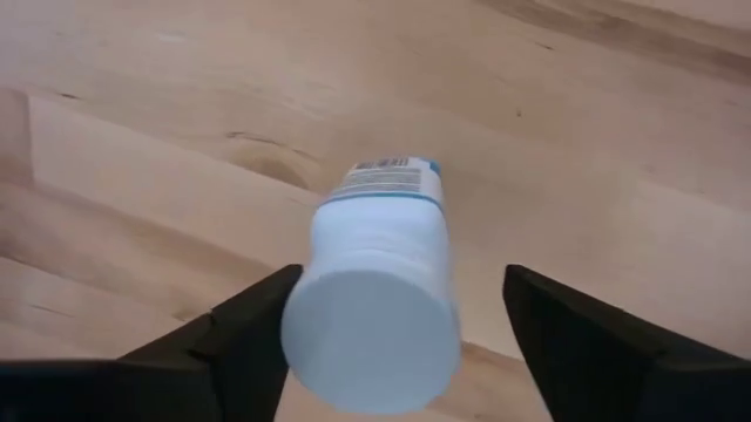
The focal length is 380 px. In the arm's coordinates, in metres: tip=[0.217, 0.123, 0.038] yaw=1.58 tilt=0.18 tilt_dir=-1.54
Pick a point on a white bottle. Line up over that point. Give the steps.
White bottle: pixel (373, 281)
Where the gripper would land: (409, 280)
Offset right in the image: about -0.006 m
Offset up in the image: about 0.015 m
Image right, in the arm's axes = (cos(yaw), sin(yaw)) = (cos(1.58), sin(1.58)) = (-0.009, 1.000)
Image up, in the arm's axes = (-sin(yaw), cos(yaw)) = (-1.000, -0.009)
Move = offset right * image right + offset up * image up = -0.006 * (-0.009, 1.000) + 0.015 * (-1.000, -0.009) = (-0.015, -0.006) m
Goal = tip + move = (0.217, 0.123) + (-0.015, -0.006) = (0.202, 0.117) m
Distance to move = sqrt((-0.015)^2 + (-0.006)^2) = 0.016 m
Lined up before the move (within 0.02 m)? 0.016 < 0.02, so yes
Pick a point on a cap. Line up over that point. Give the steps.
Cap: pixel (299, 322)
Where the gripper would land: (409, 280)
Offset right in the image: about -0.021 m
Offset up in the image: about 0.005 m, after correcting for the viewing angle (in raw pixels, the point is below the landing spot)
Image right, in the arm's axes = (cos(yaw), sin(yaw)) = (cos(1.58), sin(1.58)) = (-0.009, 1.000)
Image up, in the arm's axes = (-sin(yaw), cos(yaw)) = (-1.000, -0.009)
Move = offset right * image right + offset up * image up = -0.021 * (-0.009, 1.000) + 0.005 * (-1.000, -0.009) = (-0.005, -0.021) m
Goal = tip + move = (0.217, 0.123) + (-0.005, -0.021) = (0.212, 0.102) m
Distance to move = sqrt((-0.005)^2 + (-0.021)^2) = 0.022 m
Lined up before the move (within 0.02 m)? 0.022 >= 0.02, so no
